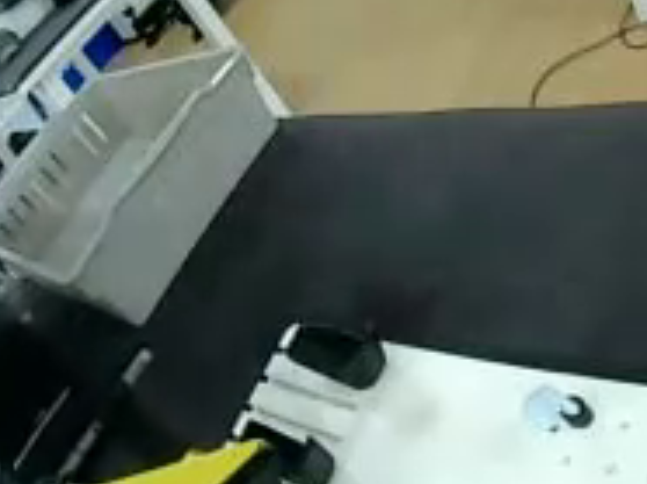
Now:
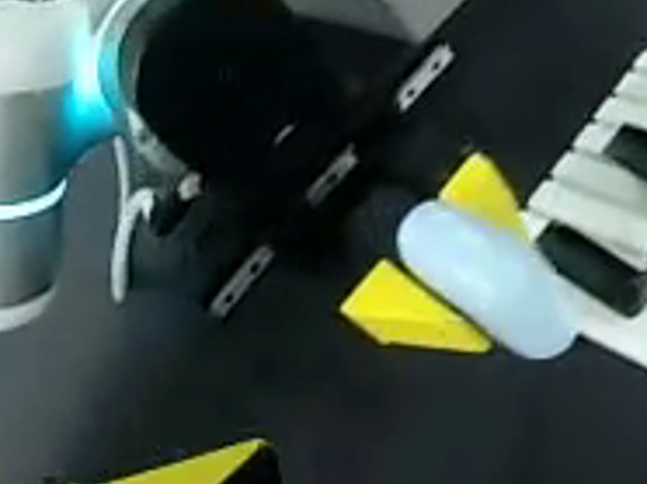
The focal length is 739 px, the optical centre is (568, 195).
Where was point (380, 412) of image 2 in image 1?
out of view
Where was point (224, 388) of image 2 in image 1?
out of view
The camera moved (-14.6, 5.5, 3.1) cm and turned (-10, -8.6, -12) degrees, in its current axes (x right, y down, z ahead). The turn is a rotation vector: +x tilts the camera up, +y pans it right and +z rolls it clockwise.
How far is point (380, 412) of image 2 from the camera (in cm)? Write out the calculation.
Same point in image 1: out of view, so can't triangulate
Estimated depth ~ 31.9 cm
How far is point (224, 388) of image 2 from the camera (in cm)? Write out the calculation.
Same point in image 1: out of view, so can't triangulate
Estimated depth ~ 36.1 cm
